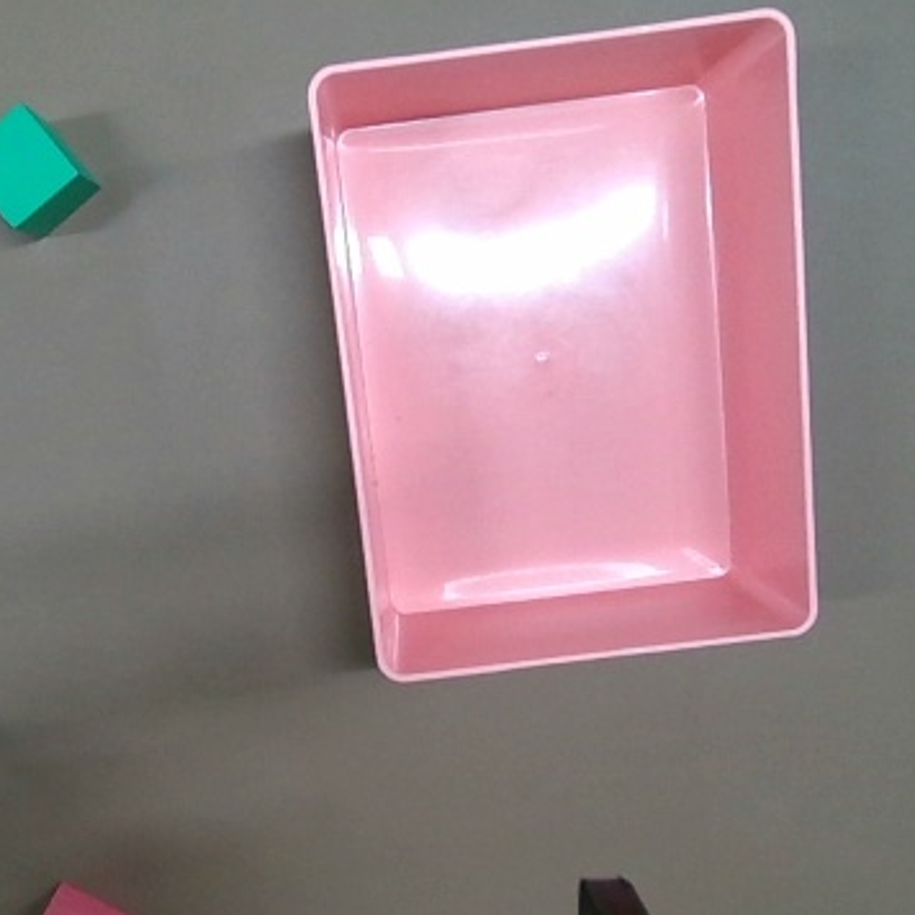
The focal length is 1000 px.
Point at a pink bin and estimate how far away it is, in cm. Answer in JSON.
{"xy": [566, 222], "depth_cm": 59.6}
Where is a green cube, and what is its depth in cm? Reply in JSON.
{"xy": [29, 176], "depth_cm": 54.7}
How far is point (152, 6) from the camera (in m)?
0.575
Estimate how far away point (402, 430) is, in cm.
62.3
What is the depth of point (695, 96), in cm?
58.1
